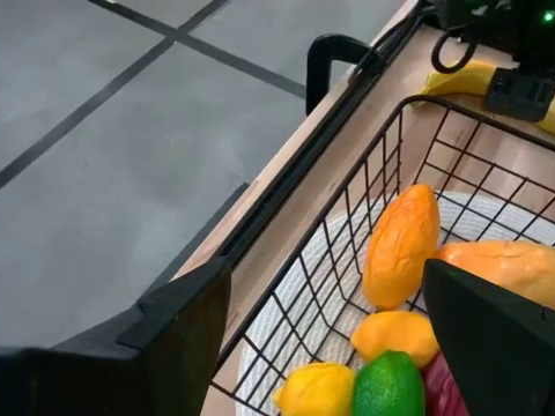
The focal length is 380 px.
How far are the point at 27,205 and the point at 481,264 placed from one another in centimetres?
157.2

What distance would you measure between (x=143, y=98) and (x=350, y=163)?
148.0 cm

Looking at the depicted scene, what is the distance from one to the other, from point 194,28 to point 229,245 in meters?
1.82

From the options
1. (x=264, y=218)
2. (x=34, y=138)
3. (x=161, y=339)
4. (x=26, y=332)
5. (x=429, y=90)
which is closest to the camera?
(x=161, y=339)

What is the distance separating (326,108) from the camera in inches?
17.28

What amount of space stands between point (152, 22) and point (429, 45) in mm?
1800

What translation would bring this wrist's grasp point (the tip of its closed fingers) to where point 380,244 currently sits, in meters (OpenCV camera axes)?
(0.067, 0.009, 0.190)

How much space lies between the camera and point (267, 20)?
187.9 cm

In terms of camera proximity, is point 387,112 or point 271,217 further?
point 387,112

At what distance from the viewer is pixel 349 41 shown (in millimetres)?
441

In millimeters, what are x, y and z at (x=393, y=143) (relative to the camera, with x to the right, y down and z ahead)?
(127, -70, 402)

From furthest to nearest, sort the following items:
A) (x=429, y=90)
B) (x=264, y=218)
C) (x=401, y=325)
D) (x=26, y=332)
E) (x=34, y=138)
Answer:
(x=34, y=138)
(x=26, y=332)
(x=429, y=90)
(x=264, y=218)
(x=401, y=325)

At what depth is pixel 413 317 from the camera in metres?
0.28

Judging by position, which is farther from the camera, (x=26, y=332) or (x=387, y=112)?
(x=26, y=332)

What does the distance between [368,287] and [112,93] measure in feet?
5.57

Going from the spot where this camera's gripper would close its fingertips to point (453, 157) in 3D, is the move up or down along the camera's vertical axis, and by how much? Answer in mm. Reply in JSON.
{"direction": "up", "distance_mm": 73}

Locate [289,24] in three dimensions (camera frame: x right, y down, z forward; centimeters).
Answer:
(6.3, -90.8, 185.5)

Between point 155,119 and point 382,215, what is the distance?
1.45 meters

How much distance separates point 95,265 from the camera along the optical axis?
1.29 meters

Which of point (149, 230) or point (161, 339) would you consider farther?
point (149, 230)

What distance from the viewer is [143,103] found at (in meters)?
1.64

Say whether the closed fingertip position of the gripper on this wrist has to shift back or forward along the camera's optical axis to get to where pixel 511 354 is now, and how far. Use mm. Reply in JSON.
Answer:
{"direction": "back", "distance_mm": 42}

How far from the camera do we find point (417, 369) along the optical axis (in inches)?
9.63

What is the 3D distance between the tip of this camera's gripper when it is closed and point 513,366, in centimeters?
5.1

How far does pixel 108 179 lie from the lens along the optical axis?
57.36 inches

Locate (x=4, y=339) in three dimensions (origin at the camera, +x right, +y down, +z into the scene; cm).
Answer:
(-83.7, 40.3, 118.9)

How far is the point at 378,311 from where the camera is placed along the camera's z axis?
30.8cm
